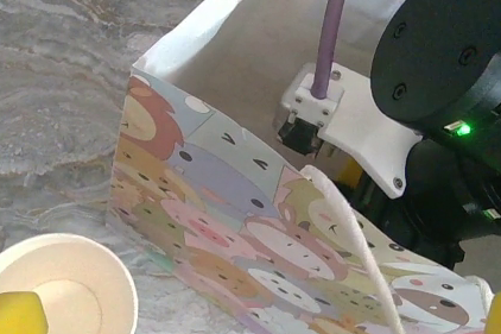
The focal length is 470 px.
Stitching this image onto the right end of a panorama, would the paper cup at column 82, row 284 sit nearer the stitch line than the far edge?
Yes.
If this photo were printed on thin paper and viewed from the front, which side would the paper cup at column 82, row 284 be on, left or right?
Left.
